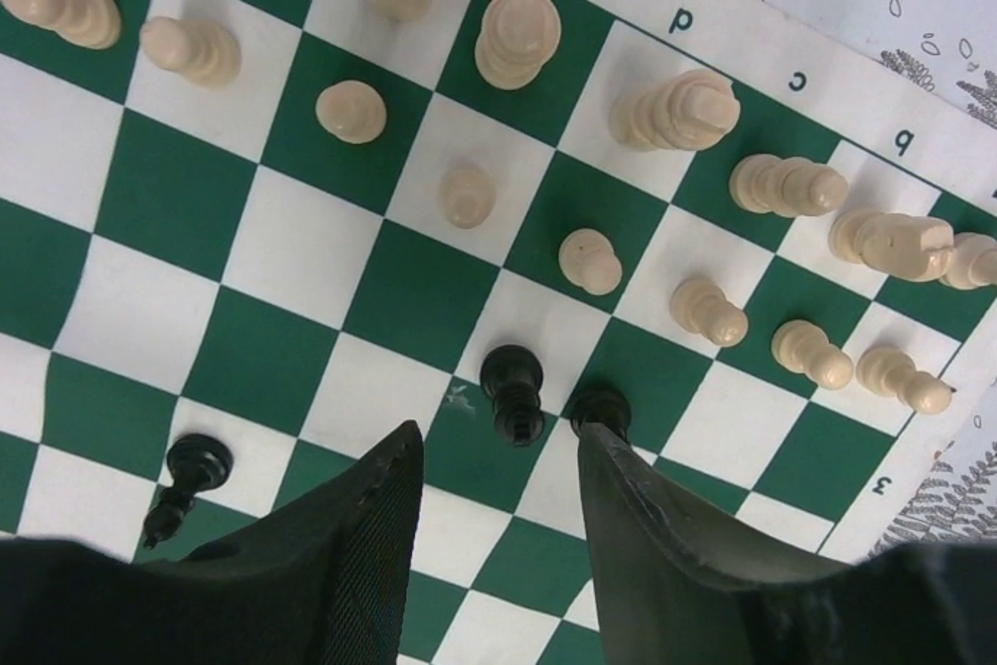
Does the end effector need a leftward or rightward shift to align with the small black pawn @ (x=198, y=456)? Left.
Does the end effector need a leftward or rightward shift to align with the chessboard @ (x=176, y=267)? Left.
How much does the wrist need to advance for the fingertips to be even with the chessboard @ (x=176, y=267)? 5 centimetres.
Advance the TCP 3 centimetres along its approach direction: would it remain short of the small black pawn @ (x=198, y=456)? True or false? False.
